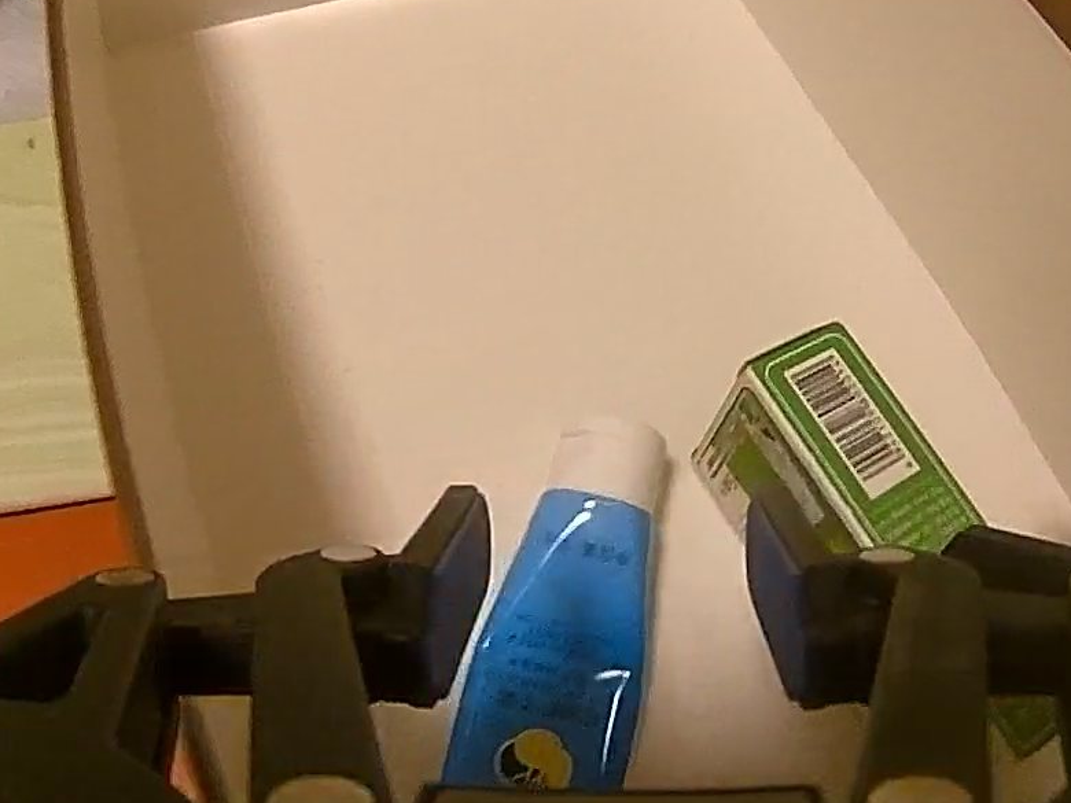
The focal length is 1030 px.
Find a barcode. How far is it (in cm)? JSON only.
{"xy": [827, 383], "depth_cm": 24.0}
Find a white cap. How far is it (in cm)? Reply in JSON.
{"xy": [614, 457], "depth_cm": 25.2}
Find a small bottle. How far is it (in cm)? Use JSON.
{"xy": [560, 656], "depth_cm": 22.9}
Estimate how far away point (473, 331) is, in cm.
29.6
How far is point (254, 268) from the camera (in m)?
0.292
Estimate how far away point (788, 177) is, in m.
0.351
